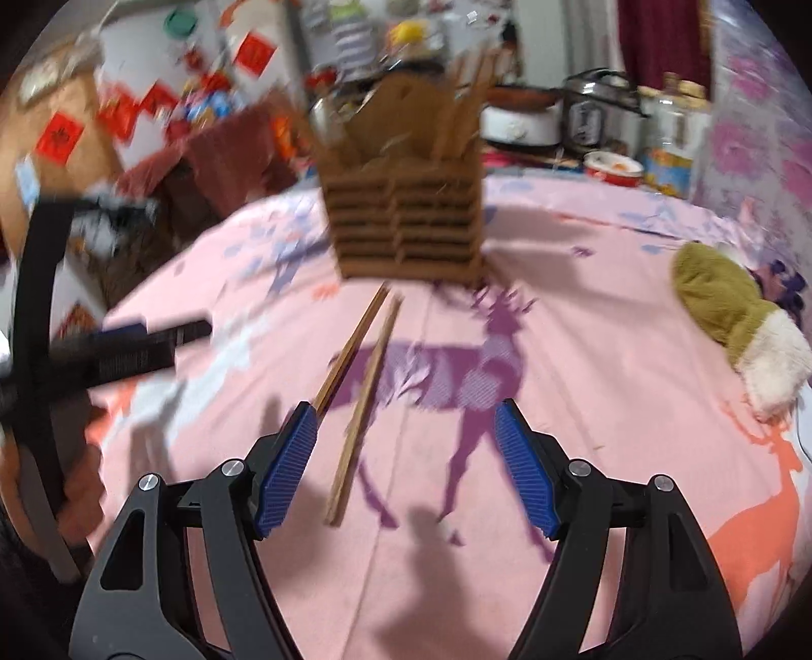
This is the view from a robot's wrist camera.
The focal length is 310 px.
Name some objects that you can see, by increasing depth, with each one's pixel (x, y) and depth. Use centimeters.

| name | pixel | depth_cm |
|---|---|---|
| wooden chopstick | [337, 501] | 14.7 |
| wooden chopstick | [467, 121] | 18.6 |
| wooden chopstick | [338, 371] | 21.7 |
| brown wooden basket | [401, 178] | 23.4 |
| red and white bowl | [609, 167] | 43.6 |
| red cloth | [230, 159] | 142.5 |

